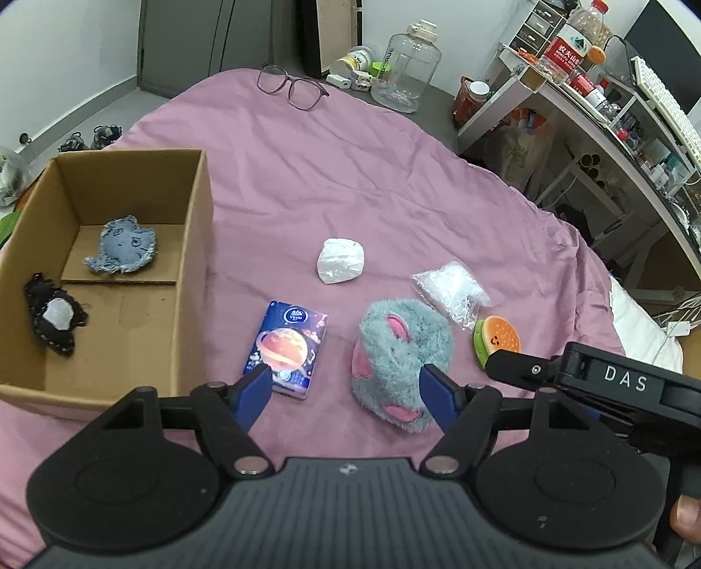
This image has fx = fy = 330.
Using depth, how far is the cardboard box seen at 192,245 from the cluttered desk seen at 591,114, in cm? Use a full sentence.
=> The distance separating the cardboard box seen at 192,245 and the cluttered desk seen at 591,114 is roughly 67.4 cm.
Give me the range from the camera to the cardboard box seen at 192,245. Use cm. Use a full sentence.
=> The distance from the camera to the cardboard box seen at 192,245 is 20.0 cm.
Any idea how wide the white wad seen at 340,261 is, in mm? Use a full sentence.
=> The span of the white wad seen at 340,261 from edge to edge is 45 mm.
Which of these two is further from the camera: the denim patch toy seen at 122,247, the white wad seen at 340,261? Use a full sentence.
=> As for the denim patch toy seen at 122,247 and the white wad seen at 340,261, the farther away is the white wad.
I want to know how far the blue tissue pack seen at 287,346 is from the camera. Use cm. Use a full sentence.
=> The blue tissue pack seen at 287,346 appears at a camera distance of 24.9 cm.
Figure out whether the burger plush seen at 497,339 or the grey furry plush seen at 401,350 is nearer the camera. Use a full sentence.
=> Of the grey furry plush seen at 401,350 and the burger plush seen at 497,339, the shallower in depth is the grey furry plush.
